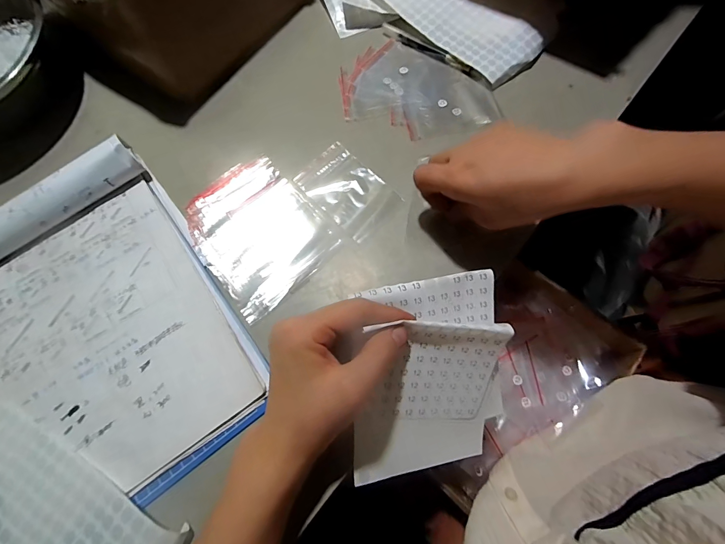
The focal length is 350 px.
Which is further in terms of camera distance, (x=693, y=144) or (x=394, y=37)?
(x=394, y=37)

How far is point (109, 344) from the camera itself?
0.314 meters

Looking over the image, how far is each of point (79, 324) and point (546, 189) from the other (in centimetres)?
40.6

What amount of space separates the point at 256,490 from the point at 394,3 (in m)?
0.522

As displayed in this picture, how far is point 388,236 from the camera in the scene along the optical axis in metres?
0.342

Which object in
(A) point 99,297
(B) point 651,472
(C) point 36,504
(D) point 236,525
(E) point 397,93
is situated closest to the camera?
(D) point 236,525

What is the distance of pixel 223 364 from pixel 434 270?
0.206m

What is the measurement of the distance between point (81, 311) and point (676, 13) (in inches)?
28.94

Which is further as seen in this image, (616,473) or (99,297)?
(99,297)

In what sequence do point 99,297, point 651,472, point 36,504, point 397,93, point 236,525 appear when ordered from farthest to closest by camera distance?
1. point 397,93
2. point 99,297
3. point 36,504
4. point 651,472
5. point 236,525

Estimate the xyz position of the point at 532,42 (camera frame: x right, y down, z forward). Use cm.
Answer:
(19.4, -26.2, 40.1)

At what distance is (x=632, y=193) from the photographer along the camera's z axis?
0.230 m

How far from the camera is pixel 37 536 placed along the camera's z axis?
25.7 cm

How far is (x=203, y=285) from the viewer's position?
1.083 ft

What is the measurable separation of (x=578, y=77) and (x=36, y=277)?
0.605 m

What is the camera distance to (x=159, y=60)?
14.13 inches

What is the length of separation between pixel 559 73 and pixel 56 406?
601mm

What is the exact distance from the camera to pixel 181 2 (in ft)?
1.155

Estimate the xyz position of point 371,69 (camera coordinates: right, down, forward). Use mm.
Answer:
(10, -241, 417)

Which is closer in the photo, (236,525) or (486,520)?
(236,525)

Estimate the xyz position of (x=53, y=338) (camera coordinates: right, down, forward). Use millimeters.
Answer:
(-279, 60, 316)

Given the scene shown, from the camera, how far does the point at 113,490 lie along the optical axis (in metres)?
0.264

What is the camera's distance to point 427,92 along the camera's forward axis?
403mm
